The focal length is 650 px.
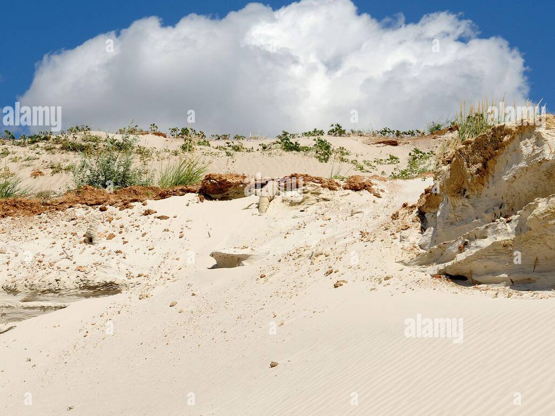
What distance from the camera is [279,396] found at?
670 cm

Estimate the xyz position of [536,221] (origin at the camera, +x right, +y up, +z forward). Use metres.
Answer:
(3.18, -0.17, 7.95)

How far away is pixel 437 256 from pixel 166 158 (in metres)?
17.5

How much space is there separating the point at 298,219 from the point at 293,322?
4.76 m

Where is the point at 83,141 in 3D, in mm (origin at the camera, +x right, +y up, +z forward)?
(-8174, 2804, 27141)

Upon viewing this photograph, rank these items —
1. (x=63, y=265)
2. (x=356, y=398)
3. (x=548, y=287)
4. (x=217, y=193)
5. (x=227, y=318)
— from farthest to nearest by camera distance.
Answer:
(x=217, y=193) → (x=63, y=265) → (x=227, y=318) → (x=548, y=287) → (x=356, y=398)

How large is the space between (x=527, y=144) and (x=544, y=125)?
33 centimetres

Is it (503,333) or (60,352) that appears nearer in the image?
(503,333)

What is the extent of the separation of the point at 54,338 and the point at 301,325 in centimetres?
461

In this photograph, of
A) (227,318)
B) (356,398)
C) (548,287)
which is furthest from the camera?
(227,318)

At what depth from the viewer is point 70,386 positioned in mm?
9042

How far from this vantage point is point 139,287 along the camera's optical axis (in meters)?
11.8

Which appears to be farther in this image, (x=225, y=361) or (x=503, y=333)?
(x=225, y=361)

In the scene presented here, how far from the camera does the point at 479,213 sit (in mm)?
9738

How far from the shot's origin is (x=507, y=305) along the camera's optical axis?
23.9 feet

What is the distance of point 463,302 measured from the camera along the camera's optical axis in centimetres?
778

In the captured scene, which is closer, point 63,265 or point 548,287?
point 548,287

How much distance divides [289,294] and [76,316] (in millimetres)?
3965

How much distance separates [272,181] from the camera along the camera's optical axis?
581 inches

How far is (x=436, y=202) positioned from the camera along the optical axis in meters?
11.0

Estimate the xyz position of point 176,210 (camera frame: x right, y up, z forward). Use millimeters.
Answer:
(-2221, -66, 14158)

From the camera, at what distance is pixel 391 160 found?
85.0 ft

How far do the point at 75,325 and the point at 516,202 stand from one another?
290 inches
